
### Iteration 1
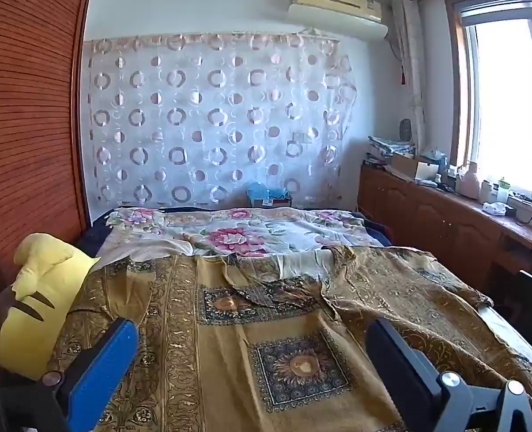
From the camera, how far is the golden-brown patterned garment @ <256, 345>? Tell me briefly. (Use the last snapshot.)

Maybe 0.28m.

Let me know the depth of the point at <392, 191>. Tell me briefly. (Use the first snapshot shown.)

1.85m or so.


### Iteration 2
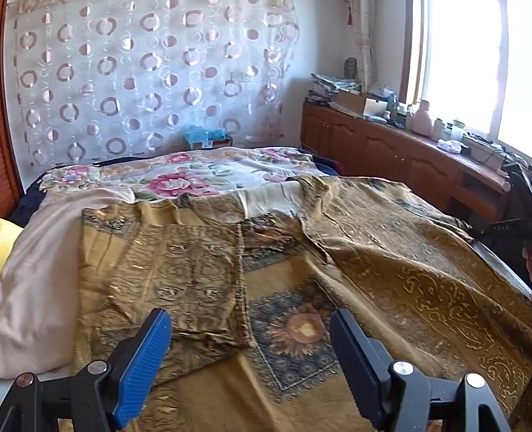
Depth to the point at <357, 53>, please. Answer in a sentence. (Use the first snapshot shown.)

That's 1.94m.

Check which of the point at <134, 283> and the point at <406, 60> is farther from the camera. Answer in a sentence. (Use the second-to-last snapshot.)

The point at <406, 60>, it's more distant.

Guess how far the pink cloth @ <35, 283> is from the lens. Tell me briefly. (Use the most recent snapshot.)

0.19m.

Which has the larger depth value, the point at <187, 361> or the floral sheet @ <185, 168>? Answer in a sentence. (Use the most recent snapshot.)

I'd go with the floral sheet @ <185, 168>.

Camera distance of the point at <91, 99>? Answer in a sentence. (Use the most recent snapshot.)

I'd say 1.48m.

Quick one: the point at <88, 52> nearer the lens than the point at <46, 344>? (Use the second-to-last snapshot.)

No.

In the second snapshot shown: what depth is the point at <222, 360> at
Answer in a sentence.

I'd estimate 0.18m.

